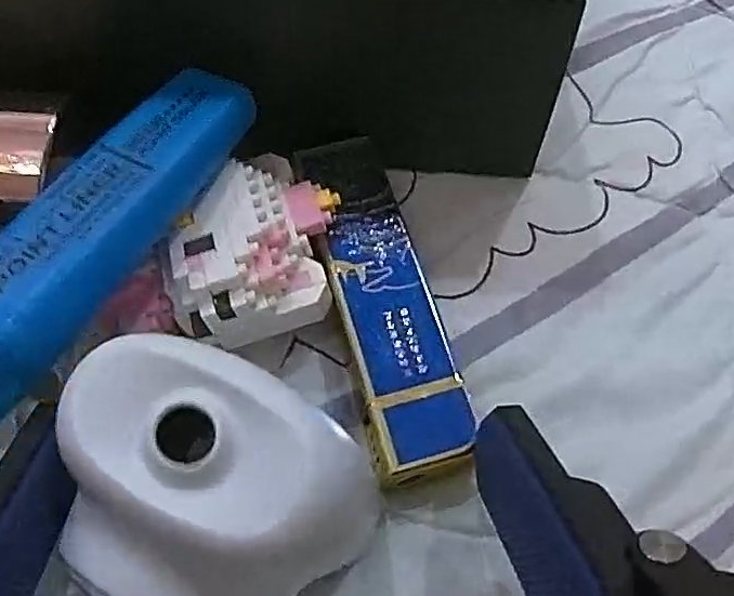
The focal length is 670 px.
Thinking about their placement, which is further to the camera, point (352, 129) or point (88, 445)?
point (352, 129)

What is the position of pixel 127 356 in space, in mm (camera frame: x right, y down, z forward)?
(-33, 9, 89)

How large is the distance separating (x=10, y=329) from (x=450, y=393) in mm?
80

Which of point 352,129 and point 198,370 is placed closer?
point 198,370

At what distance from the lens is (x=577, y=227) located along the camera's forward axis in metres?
0.162

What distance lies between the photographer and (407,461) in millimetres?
118

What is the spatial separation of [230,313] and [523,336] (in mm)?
64

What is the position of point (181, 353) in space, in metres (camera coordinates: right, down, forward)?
(-0.026, 0.008, 0.091)

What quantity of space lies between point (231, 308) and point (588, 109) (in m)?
0.121

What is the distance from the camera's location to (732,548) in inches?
4.78

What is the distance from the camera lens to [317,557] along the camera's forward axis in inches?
3.93

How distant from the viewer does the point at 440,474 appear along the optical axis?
0.419 feet

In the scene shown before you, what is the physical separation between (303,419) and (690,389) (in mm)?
97

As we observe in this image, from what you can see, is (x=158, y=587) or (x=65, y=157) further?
(x=65, y=157)

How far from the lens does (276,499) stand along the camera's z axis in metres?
0.087

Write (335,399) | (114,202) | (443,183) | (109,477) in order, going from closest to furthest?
1. (109,477)
2. (114,202)
3. (335,399)
4. (443,183)

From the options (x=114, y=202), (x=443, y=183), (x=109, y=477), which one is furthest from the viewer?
(x=443, y=183)

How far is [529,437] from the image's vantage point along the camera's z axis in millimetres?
96

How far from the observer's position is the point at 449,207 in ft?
0.537

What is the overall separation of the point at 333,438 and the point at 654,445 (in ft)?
0.263

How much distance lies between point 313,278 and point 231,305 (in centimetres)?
1.8

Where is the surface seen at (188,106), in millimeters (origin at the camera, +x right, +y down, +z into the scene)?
(-37, -40, 132)

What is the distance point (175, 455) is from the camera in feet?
0.286
